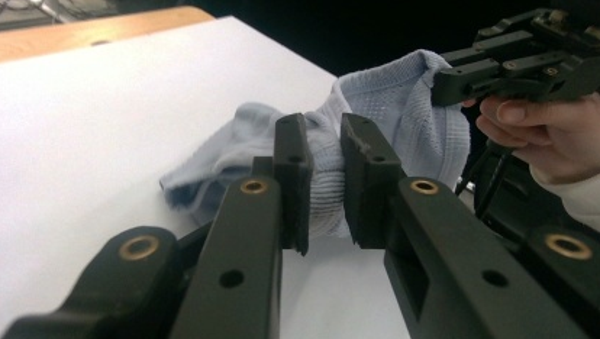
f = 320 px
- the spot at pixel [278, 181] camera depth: 3 in
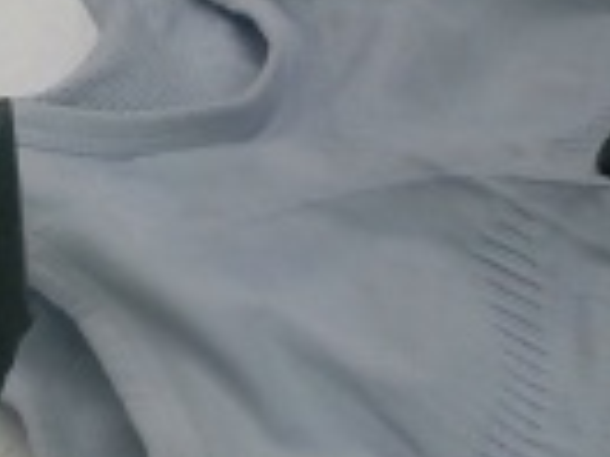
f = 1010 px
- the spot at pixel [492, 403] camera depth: 11 in
